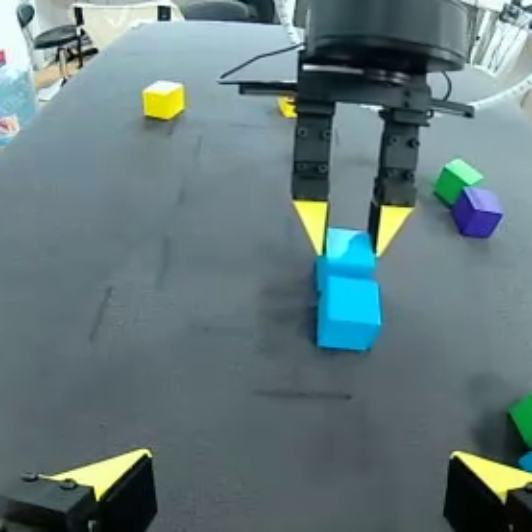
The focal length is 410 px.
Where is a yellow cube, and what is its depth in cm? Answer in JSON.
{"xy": [162, 98], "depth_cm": 34.3}
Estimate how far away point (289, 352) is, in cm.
23.4
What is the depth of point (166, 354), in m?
0.221
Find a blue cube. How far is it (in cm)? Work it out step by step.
Position in the image: (350, 302)
Endpoints: (347, 348), (352, 277)
Span in pixels = √((352 - 347)² + (348 - 277)²) = 71 px
Actual span ≈ 4.1 cm
Depth = focal length · actual span / span in pixels = 410 · 4.1 / 71 = 23.7 cm
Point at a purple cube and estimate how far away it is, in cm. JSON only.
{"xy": [479, 210], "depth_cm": 29.4}
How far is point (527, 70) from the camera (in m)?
1.685
